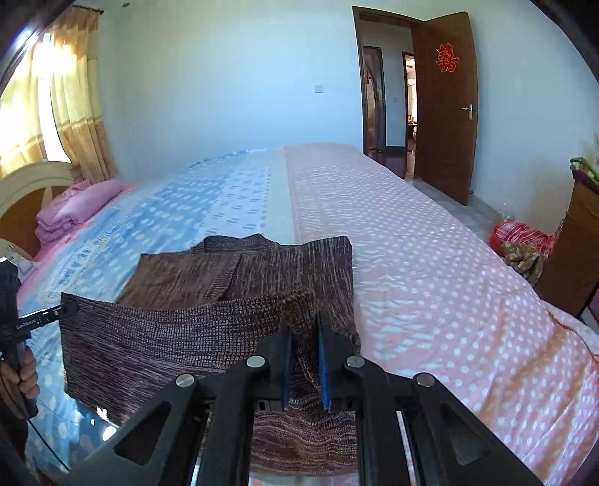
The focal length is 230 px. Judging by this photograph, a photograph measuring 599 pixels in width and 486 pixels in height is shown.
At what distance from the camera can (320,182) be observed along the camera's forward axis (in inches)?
27.40

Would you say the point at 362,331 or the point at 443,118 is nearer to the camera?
the point at 362,331

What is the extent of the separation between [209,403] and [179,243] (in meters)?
0.487

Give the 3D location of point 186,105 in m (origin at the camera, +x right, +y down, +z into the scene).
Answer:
(-1.154, -1.532, 1.717)

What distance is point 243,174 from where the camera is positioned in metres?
0.855

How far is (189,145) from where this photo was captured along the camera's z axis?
1.952 m

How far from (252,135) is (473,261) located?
2221 millimetres

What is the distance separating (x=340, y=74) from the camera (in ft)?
5.690

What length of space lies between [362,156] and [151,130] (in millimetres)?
2199

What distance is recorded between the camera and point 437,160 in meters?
2.111

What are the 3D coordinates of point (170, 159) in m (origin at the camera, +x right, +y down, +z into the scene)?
(-1.385, -1.046, 1.991)

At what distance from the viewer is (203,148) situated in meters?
2.001

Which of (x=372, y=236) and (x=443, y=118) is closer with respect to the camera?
(x=372, y=236)

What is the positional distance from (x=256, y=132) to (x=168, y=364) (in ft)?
7.527

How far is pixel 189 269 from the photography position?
15.08 inches

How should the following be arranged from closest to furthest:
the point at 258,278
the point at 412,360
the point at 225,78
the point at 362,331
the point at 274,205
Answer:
the point at 412,360 → the point at 362,331 → the point at 258,278 → the point at 274,205 → the point at 225,78

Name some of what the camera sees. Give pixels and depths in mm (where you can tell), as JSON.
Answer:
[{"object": "hem", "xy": [169, 333]}, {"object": "brown door", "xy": [446, 108], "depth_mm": 1651}]

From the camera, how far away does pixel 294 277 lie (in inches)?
13.43
